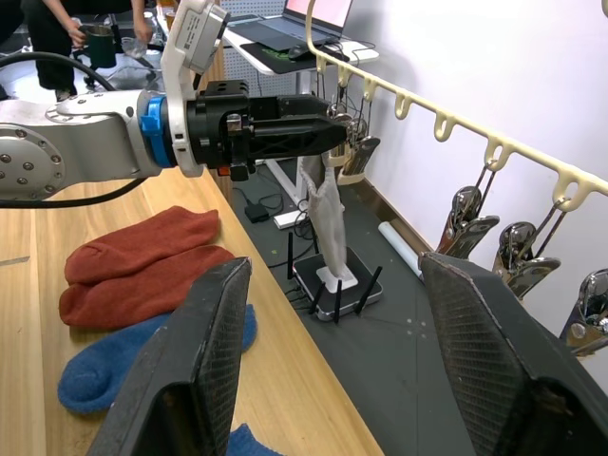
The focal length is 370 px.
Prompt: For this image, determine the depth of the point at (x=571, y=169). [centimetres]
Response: 21.3 centimetres

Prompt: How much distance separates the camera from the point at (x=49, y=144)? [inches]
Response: 9.4 inches

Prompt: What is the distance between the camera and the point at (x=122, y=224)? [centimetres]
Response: 51.6 centimetres

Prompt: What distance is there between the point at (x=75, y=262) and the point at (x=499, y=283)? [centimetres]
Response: 45.9 centimetres

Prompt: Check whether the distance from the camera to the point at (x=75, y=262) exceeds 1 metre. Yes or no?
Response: no

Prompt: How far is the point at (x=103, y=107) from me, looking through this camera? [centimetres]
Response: 25.0 centimetres

